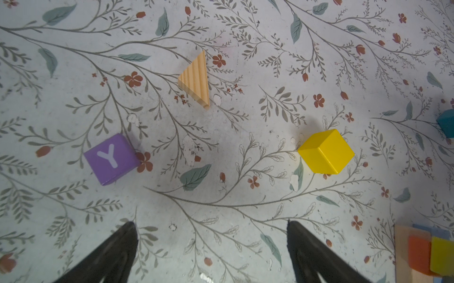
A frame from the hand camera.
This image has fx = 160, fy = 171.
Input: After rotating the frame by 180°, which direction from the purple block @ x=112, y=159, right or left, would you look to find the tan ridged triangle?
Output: left
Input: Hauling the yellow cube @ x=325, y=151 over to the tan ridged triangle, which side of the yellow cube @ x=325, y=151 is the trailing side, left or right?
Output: right
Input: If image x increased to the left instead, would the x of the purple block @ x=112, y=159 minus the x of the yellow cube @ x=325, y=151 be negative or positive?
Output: positive
